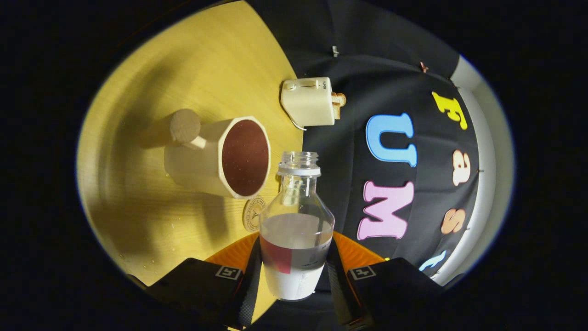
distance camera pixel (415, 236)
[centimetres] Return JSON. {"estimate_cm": 57.9}
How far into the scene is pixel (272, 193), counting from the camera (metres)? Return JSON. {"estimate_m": 0.380}
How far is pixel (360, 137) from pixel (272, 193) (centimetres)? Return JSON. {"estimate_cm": 57.6}
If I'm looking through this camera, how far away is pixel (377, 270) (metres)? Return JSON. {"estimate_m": 0.060}
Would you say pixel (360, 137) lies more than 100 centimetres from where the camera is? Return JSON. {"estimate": false}
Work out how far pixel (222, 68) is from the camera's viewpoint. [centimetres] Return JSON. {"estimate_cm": 17.9}
